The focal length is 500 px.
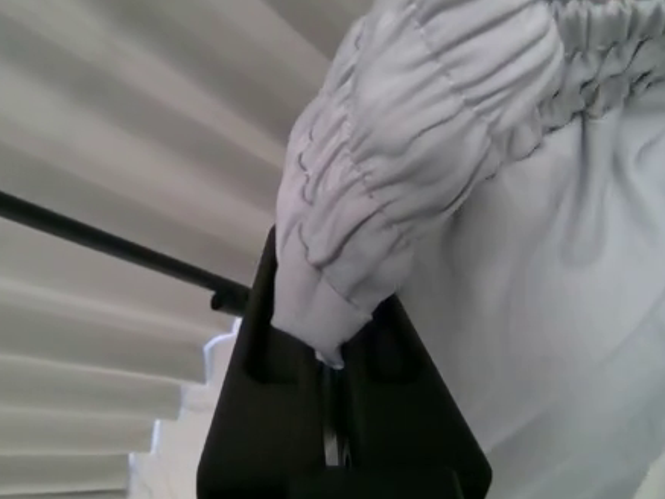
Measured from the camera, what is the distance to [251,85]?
114.6cm

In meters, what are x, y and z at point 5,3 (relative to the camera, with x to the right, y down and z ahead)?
(-0.561, -0.424, 0.764)

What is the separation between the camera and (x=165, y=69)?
3.274ft

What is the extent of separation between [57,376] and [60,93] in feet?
2.619

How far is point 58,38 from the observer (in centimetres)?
84.9

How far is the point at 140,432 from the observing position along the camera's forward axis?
160.9cm

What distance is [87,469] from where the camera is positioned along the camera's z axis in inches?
61.09

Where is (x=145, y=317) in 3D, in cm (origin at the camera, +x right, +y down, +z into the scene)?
(-54.3, 19.7, 136.6)

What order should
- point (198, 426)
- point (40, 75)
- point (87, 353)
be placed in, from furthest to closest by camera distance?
point (198, 426), point (87, 353), point (40, 75)

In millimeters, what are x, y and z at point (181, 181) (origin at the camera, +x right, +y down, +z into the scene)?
(-383, -171, 1203)

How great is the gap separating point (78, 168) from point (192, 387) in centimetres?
89.3

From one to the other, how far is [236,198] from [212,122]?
9.63 inches

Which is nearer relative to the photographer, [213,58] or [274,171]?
[213,58]

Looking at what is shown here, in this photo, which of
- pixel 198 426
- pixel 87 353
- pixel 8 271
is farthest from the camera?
pixel 198 426

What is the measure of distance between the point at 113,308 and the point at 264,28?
818mm

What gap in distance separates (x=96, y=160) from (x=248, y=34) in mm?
442

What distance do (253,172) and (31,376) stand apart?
0.817 metres

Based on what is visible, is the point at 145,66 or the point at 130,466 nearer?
the point at 145,66

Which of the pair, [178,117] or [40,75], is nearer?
[40,75]

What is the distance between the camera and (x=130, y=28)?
0.909 metres

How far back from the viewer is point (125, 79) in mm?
968

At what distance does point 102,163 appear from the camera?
1052 mm

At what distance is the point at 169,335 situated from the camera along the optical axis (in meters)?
1.475
